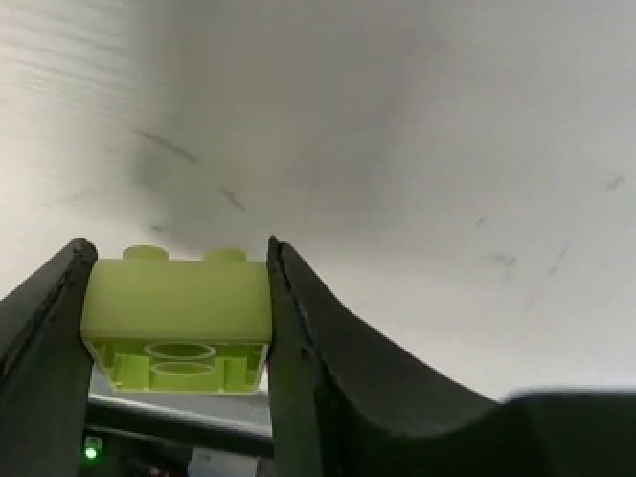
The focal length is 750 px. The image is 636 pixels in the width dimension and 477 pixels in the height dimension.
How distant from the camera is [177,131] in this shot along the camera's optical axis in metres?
0.149

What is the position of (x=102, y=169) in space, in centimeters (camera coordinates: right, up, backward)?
(-4.8, 1.5, -16.3)

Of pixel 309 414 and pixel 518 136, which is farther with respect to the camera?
pixel 518 136

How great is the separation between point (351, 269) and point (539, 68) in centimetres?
8.2

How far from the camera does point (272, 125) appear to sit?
146 millimetres

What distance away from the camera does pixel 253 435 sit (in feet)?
1.119

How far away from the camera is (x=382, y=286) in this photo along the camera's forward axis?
0.204 metres

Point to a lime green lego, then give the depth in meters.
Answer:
[175, 311], 0.121 meters

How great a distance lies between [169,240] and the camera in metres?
0.190

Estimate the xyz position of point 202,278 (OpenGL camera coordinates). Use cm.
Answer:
(-1.9, -0.6, -12.3)

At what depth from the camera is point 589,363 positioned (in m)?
0.239

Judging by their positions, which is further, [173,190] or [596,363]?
[596,363]

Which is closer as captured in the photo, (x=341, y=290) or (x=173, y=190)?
(x=173, y=190)

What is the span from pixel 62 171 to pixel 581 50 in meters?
0.109

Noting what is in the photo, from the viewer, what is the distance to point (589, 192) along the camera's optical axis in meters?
0.161

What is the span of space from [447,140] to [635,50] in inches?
1.43

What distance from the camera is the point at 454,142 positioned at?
0.148m

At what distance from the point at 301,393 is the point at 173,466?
0.297m
